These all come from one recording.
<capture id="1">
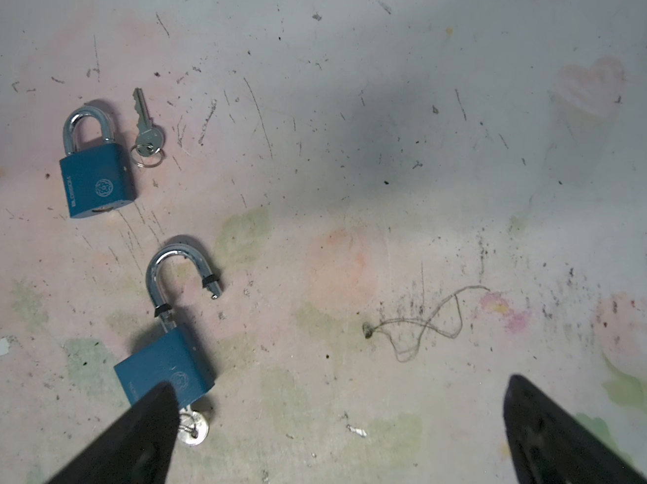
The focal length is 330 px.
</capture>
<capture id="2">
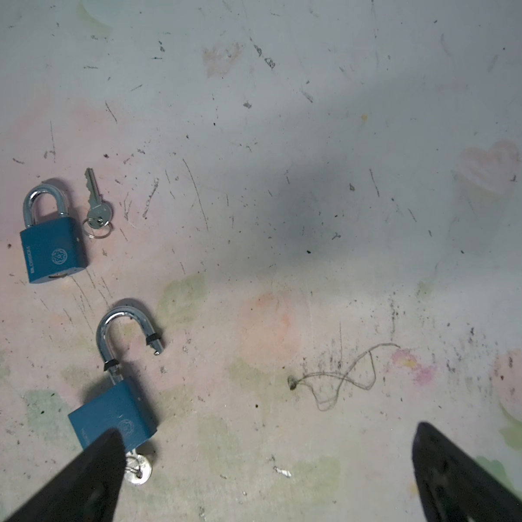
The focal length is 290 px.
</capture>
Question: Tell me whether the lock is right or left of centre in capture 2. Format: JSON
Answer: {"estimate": "left"}

